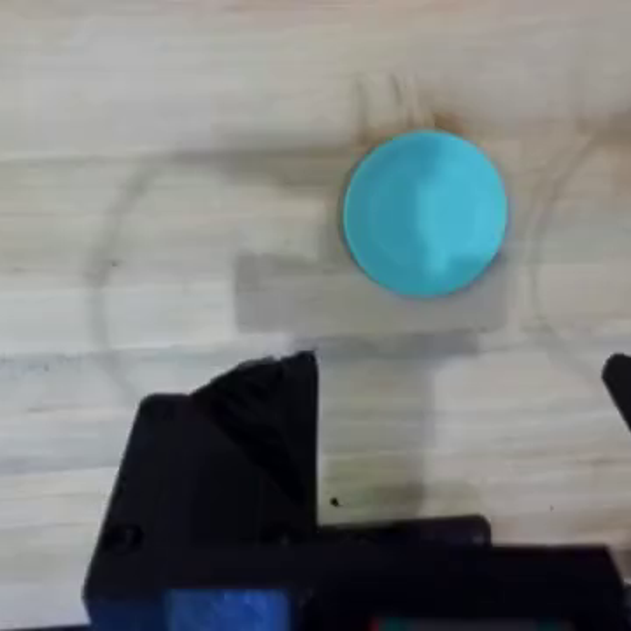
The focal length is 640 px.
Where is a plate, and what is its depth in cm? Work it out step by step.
Pixel: (426, 211)
Edge pixels: (340, 213), (507, 213)
Apparent size = 507 - 340 = 167 px
Actual size ≈ 11.7 cm
Distance = focal length * actual size / apparent size = 640 * 11.7 / 167 = 44.8 cm
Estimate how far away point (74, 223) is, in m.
0.447
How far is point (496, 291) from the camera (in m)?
0.467
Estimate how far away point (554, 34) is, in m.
0.438
